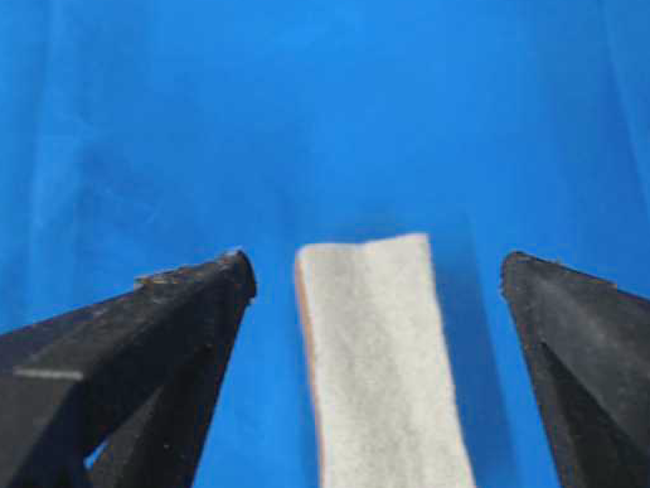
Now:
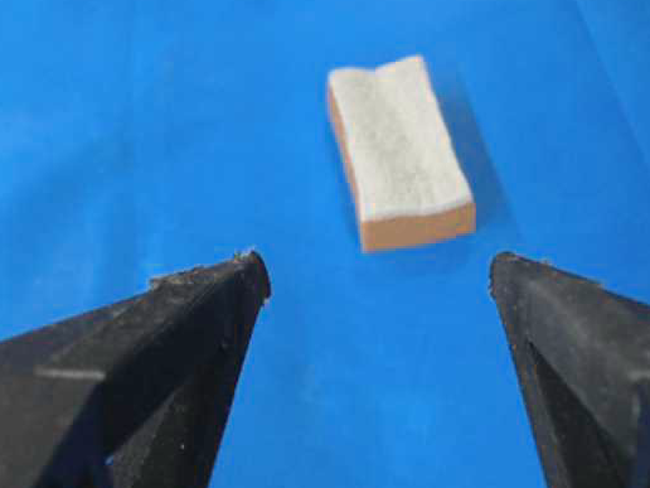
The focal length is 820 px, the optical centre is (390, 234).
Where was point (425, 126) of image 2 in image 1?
[423, 352]
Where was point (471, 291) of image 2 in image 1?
out of view
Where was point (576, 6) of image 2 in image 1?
[626, 144]
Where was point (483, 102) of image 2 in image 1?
[498, 290]
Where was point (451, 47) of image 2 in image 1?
[465, 193]
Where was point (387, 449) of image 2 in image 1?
out of view
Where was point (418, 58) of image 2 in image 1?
[424, 238]
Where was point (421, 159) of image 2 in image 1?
[415, 409]
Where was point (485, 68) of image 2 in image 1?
[505, 234]
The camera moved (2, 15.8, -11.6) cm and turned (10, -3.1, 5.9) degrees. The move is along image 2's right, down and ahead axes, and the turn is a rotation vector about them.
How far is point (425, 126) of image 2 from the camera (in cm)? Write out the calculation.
Match in image 1: (423, 352)
Lens distortion: small
Corrected for the turn = (423, 352) rotated by (-10, 3.1, -5.9) degrees = (490, 497)
Parallax in y = 497 - 126 = 371 px
Pixels from centre = 497 - 234 = 263 px
Depth = (focal length * move down - pixels from centre * move ahead) / parallax = (820 * 15.8 - 263 * (-11.6)) / 371 = (12956 - (-3050.8)) / 371 = 16006.8 / 371 = 43.1 cm
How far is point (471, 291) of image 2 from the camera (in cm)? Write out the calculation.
Match in image 1: out of view, so can't triangulate
Depth by eye ≈ 39.6 cm
